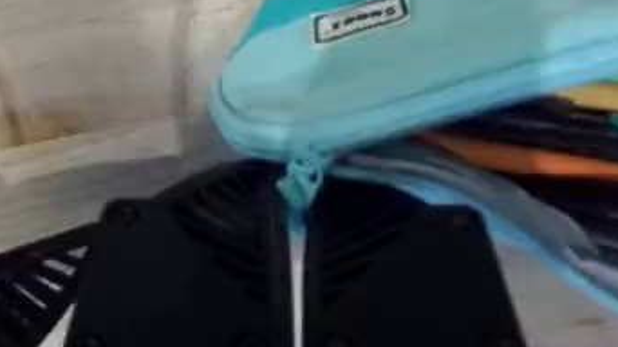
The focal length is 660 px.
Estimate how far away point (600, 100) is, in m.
0.226
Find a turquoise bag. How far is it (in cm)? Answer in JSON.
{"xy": [371, 60], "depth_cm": 21.1}
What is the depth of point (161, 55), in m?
0.281
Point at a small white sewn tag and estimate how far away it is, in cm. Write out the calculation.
Pixel: (378, 13)
Edges: (314, 30), (406, 6)
Span in pixels = √((406 − 314)² + (30 − 6)²) = 95 px
Physical span ≈ 3.3 cm
Distance = focal length × physical span ÷ span in pixels = 660 × 3.3 ÷ 95 = 22.9 cm
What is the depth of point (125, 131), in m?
0.290
